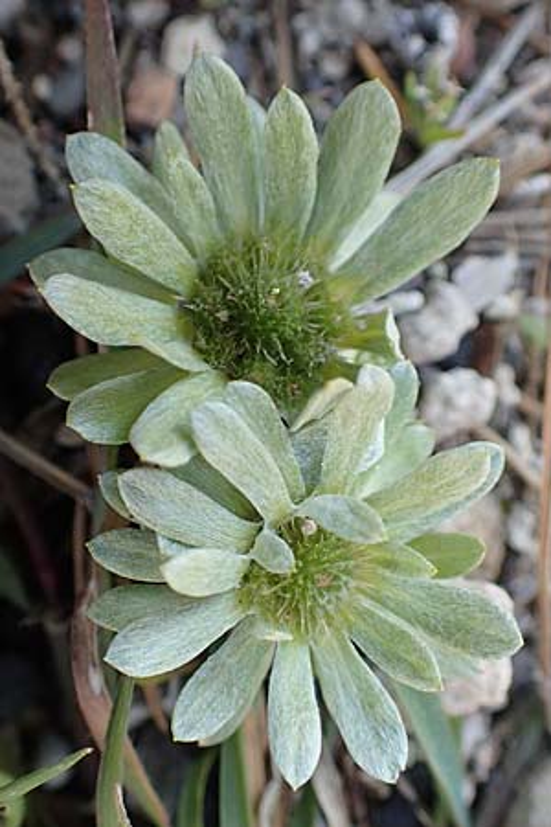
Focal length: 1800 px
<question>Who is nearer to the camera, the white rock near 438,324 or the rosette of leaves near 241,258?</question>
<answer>The rosette of leaves.</answer>
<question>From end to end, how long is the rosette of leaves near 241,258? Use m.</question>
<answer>About 0.026 m.</answer>
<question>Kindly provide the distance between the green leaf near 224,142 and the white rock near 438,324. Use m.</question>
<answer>About 0.028 m.</answer>
